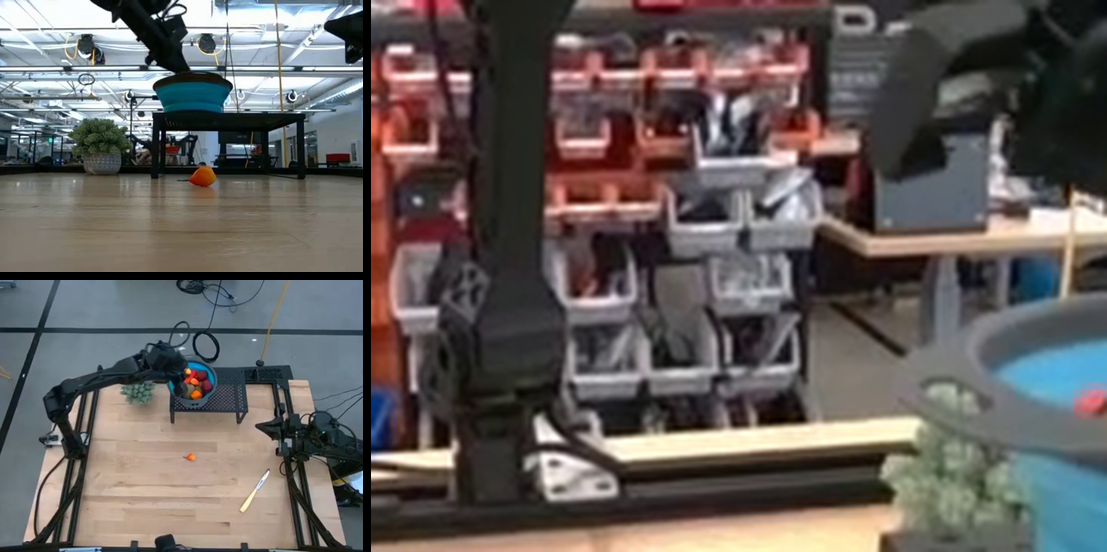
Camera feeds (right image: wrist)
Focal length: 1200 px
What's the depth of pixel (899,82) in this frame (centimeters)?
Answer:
35.9 cm
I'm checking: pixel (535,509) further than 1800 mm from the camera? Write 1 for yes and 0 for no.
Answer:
0
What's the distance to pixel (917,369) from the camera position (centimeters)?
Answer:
36.4 cm
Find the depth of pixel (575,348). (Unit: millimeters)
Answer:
2539 mm
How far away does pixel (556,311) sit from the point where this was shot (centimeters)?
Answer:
76.7 cm
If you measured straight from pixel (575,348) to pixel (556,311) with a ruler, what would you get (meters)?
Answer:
1.793 m
